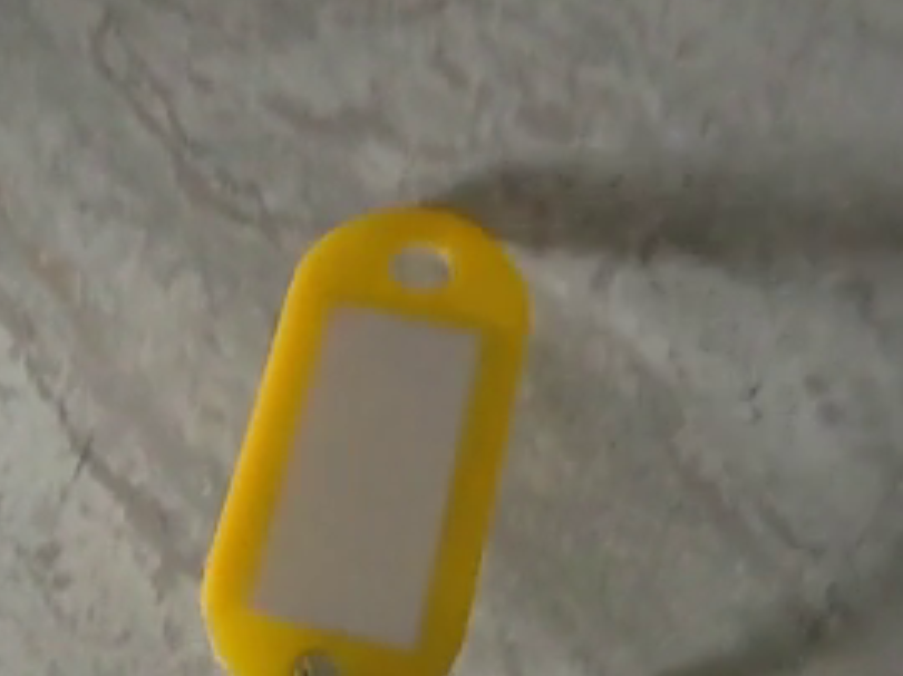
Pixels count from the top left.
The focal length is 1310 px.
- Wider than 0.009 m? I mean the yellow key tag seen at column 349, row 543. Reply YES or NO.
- YES
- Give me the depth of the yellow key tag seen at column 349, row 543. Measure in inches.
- About 4.2 in from the camera.
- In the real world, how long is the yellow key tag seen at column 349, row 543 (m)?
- Looks like 0.040 m.
